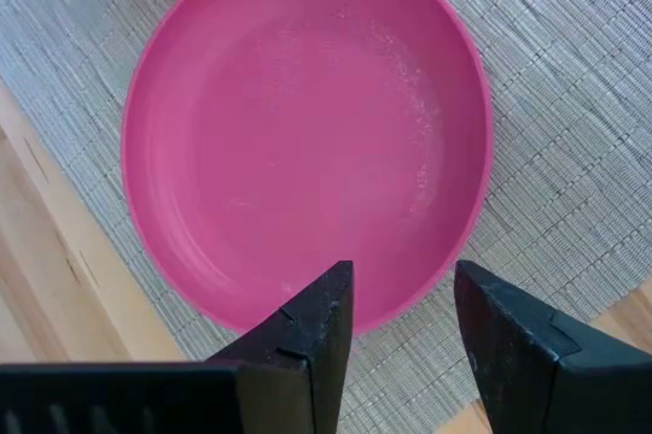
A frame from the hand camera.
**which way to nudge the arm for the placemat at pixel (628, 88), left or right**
Right, I think.

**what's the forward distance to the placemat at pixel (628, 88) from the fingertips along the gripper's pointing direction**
Estimated 0.088 metres.

